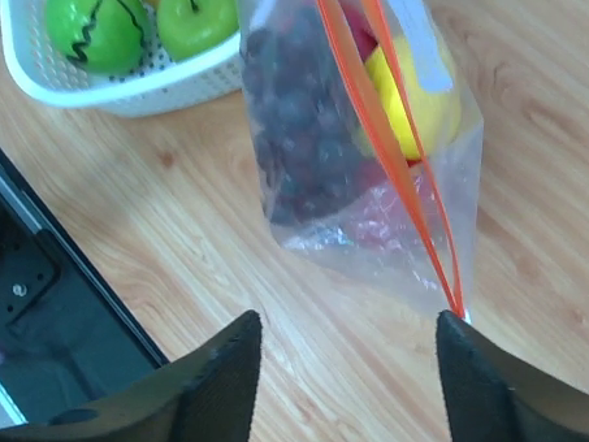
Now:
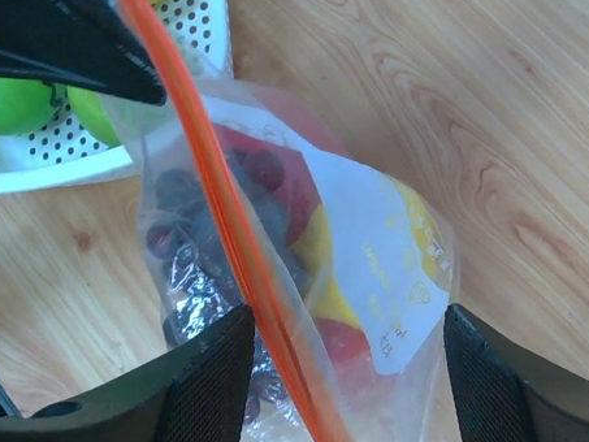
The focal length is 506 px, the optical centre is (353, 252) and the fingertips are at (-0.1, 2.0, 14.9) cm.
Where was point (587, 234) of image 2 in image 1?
out of view
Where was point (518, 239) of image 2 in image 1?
[531, 122]
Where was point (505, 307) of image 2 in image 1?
[524, 179]
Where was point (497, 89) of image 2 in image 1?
[504, 3]
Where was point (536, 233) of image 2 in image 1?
[545, 115]
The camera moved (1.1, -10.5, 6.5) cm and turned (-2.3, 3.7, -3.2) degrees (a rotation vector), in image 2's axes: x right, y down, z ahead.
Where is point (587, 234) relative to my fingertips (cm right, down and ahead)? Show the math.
Match in image 1: out of view, so can't triangulate
Depth ≈ 33.6 cm
Right of the camera ≈ 15.7 cm
Down from the camera ≈ -1.2 cm
From the fingertips = (right, down, depth) - fingertips = (15.7, -1.2, 33.6) - (-0.1, 2.0, 14.9) = (15.8, -3.2, 18.7) cm
Between the fingers? no
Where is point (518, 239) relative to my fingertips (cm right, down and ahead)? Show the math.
Match in image 1: (531, 122)
Lens distortion: small
Corrected for the turn = (531, 122) rotated by (2.3, -3.7, 3.2) degrees = (504, 112)
Shift in y = 112 - 239 = -127 px
Pixels from centre = 112 - 252 = -140 px
Depth = (focal length · move down - pixels from centre · move ahead) / shift = (506 · (-10.5) - (-140) · 6.5) / (-127) = (-5313 - (-910)) / (-127) = -4403 / (-127) = 34.7 cm
Right of the camera = (x - centre x) · depth / focal length = (518 - 353) · 34.7 / 506 = 11.3 cm
Down from the camera = (y - centre y) · depth / focal length = (239 - 252) · 34.7 / 506 = -0.9 cm
From the fingertips = (right, down, depth) - fingertips = (11.3, -0.9, 34.7) - (-0.1, 2.0, 14.9) = (11.4, -2.9, 19.8) cm
Between the fingers? no
